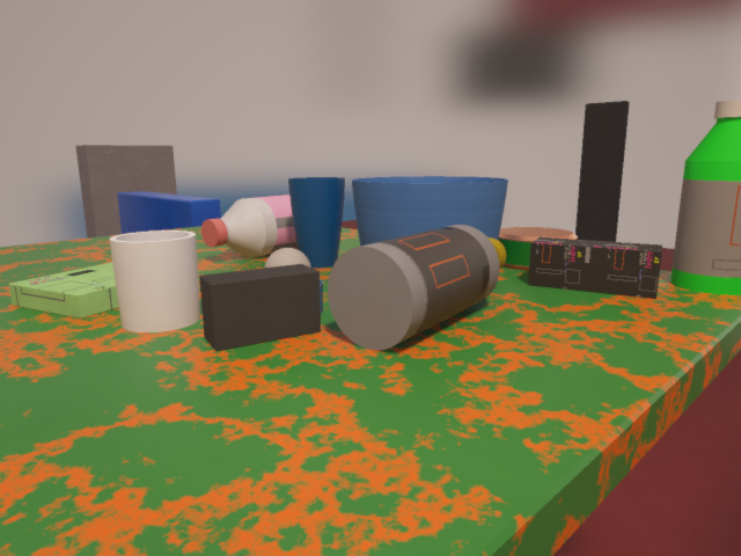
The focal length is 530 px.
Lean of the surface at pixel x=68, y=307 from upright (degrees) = 0
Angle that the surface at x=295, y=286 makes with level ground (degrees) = 90
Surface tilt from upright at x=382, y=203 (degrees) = 6
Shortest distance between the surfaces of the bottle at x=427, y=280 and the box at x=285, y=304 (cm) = 1.3
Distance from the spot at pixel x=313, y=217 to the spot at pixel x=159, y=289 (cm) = 21.8
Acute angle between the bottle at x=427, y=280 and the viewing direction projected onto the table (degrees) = 36
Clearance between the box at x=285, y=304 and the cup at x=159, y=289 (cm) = 3.1
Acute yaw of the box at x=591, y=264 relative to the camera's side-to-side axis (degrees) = 29
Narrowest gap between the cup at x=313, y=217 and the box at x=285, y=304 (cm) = 17.9
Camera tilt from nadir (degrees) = 77
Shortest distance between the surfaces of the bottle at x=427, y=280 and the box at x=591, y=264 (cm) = 4.0
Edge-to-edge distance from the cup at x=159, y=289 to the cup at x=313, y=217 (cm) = 16.7
